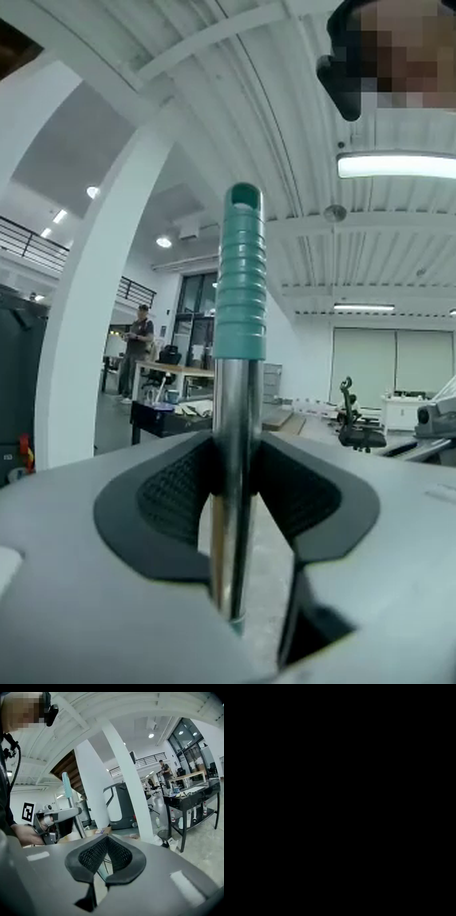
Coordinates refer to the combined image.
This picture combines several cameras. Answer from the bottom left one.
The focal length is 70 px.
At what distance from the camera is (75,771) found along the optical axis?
2072 mm

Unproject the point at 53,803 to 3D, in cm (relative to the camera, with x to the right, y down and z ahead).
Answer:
(-305.2, 1.6, 272.1)

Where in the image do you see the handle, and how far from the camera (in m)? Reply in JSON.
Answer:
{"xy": [68, 790], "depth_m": 0.186}

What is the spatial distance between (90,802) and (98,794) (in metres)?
0.450

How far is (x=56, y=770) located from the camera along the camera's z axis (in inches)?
68.98

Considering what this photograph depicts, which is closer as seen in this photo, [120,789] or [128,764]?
[128,764]

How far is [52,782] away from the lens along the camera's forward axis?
220.7cm

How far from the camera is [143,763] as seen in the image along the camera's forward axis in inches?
217.66

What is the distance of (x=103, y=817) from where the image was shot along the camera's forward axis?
1672 millimetres

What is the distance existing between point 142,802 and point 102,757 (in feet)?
22.146

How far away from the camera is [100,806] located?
1677 millimetres

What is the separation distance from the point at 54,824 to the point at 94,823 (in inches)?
83.90

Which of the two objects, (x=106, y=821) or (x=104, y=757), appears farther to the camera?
(x=104, y=757)

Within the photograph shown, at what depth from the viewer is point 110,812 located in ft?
5.104

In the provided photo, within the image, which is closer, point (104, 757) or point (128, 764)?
point (128, 764)

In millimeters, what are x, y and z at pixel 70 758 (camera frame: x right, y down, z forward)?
(-1279, -1398, 1563)

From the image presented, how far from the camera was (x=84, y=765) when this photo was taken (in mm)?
1391

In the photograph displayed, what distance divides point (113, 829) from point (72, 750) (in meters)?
2.471
